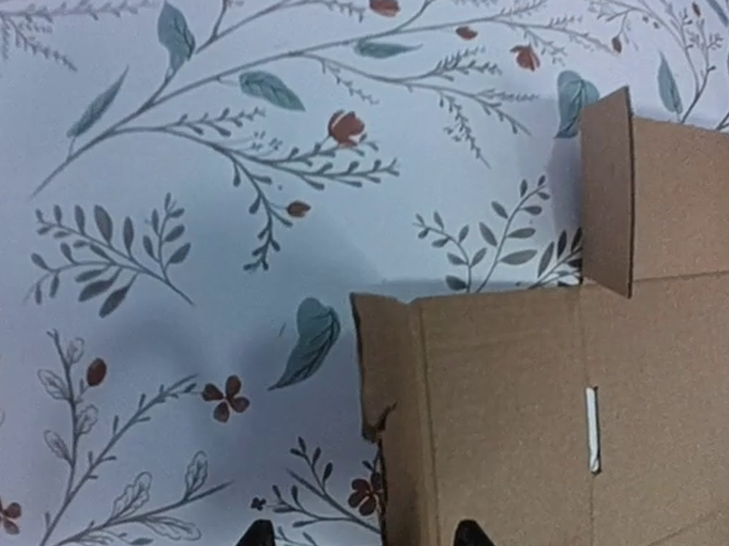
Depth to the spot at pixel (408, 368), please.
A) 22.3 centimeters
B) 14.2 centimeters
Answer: B
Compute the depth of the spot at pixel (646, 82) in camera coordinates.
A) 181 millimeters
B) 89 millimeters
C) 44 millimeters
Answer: A
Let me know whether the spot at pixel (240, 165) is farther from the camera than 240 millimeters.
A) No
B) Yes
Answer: A
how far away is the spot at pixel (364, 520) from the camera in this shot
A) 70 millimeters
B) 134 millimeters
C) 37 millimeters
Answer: B
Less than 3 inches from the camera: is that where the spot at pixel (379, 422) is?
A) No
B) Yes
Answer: A
